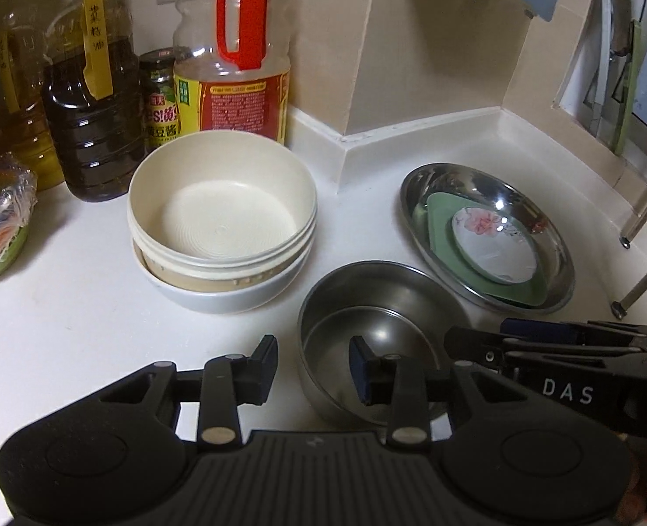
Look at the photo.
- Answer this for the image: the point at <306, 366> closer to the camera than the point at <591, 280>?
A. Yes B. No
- A
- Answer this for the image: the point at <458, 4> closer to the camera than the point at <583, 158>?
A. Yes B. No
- A
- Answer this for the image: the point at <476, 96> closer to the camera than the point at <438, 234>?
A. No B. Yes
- A
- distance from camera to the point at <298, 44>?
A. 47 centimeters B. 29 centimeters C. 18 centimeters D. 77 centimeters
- B
